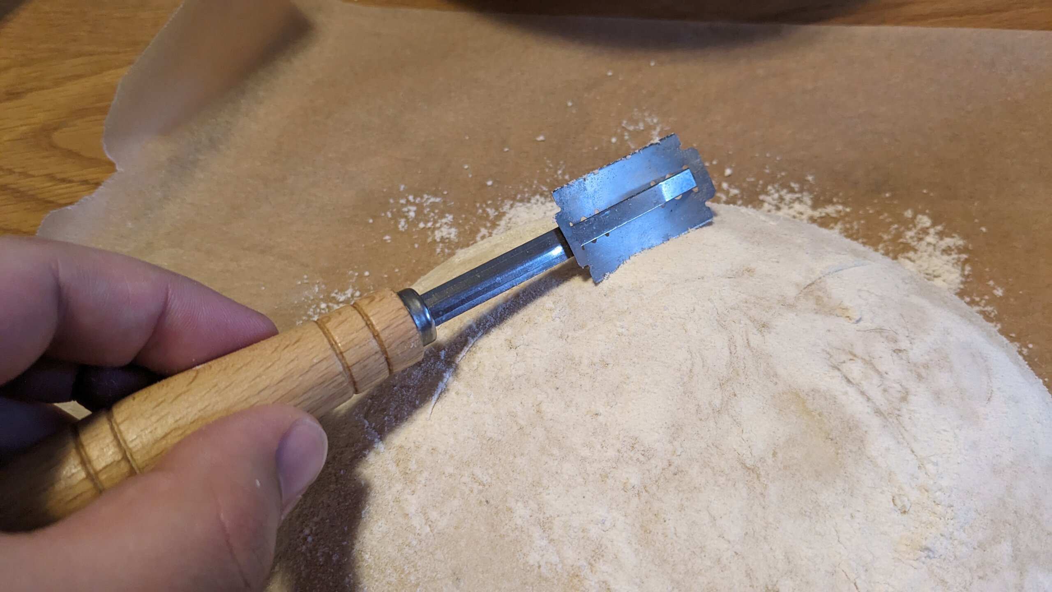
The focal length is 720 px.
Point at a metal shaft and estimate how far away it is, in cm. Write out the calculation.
Pixel: (497, 276)
Opposite edges: (428, 310), (565, 241)
Size in pixels = sqrt((565 - 428)**2 + (310 - 241)**2) = 153 px
True size ~ 3.3 cm
Distance from the camera = focal length * true size / size in pixels = 720 * 3.3 / 153 = 15.5 cm
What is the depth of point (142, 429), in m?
0.119
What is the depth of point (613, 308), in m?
0.158
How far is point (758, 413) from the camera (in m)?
0.140
